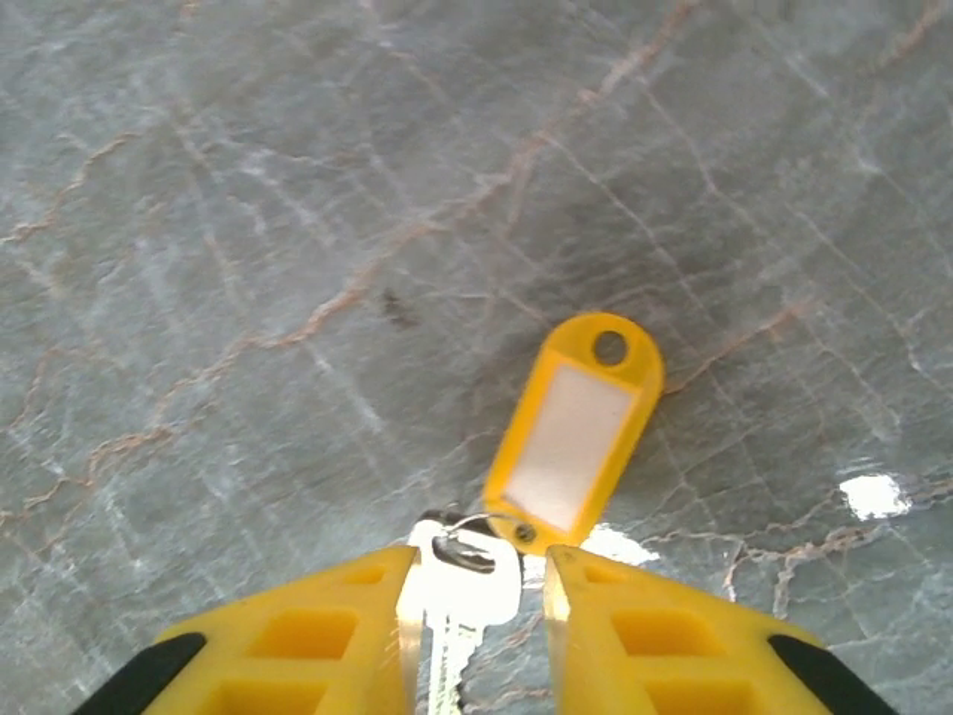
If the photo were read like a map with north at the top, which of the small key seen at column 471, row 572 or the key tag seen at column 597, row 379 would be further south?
the small key
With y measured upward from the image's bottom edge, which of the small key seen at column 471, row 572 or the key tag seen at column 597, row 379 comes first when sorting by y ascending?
the small key
